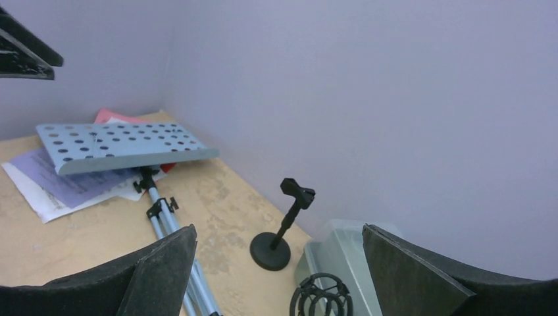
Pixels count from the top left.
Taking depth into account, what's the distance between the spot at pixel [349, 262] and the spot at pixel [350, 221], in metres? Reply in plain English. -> The spot at pixel [349, 262] and the spot at pixel [350, 221] sit about 0.115 meters from each other.
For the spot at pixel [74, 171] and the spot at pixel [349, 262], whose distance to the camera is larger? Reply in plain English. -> Measured from the camera, the farther of the spot at pixel [74, 171] and the spot at pixel [349, 262] is the spot at pixel [74, 171].
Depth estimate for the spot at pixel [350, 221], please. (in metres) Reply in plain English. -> The camera sees the spot at pixel [350, 221] at a depth of 0.625 meters.
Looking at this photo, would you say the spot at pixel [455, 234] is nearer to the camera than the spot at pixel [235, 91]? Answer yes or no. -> yes
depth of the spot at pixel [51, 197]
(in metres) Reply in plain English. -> Measured from the camera, the spot at pixel [51, 197] is 0.631 meters away.
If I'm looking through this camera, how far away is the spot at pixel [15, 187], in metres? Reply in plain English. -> The distance from the camera to the spot at pixel [15, 187] is 0.623 meters.
